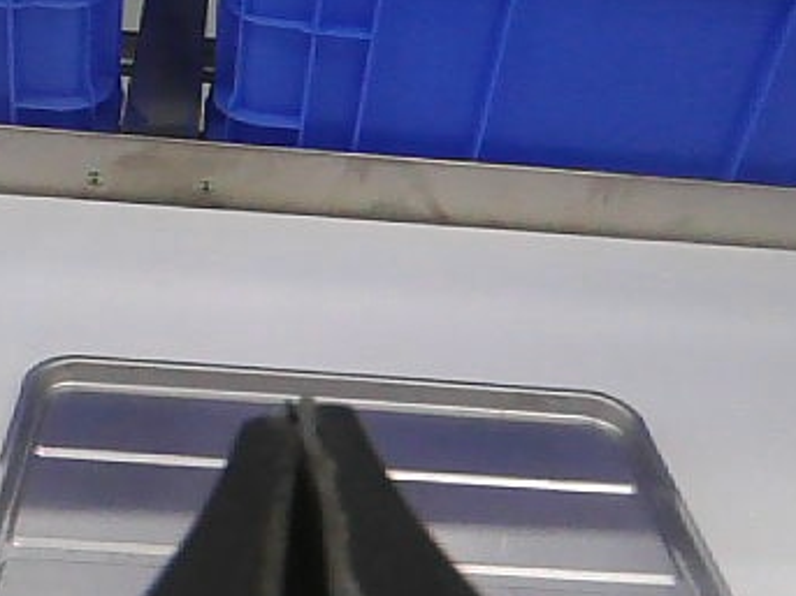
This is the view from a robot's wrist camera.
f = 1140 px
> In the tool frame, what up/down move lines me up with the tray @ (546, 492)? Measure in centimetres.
17.5 down
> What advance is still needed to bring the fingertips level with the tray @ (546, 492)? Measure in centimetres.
24.8
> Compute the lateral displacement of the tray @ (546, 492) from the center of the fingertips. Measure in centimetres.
9.1 right
